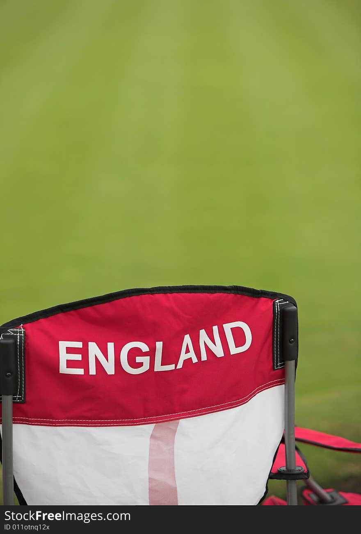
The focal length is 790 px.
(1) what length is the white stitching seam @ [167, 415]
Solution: That's around 0.50m.
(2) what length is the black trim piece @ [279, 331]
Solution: That's around 0.13m.
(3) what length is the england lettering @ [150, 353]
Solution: That's around 0.33m.
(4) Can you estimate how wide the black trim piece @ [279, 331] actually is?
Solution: About 0.04m, judging by the image.
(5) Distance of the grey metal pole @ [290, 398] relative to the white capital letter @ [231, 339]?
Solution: Best guess: 0.18m.
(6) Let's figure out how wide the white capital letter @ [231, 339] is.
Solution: Probably around 0.04m.
